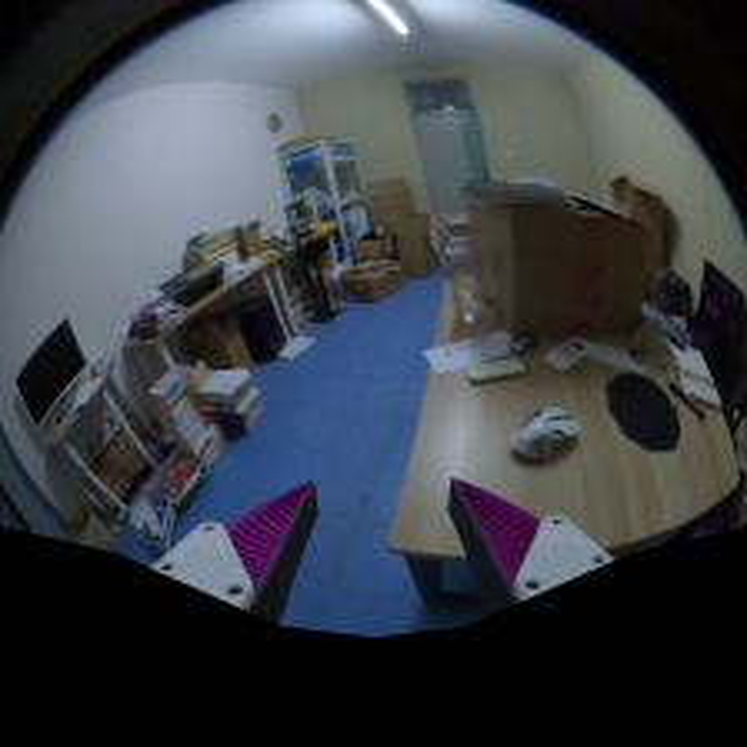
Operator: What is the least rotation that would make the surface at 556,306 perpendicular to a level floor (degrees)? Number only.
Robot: 1
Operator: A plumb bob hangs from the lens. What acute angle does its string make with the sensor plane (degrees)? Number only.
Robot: 36
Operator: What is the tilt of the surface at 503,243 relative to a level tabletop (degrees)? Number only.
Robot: 90
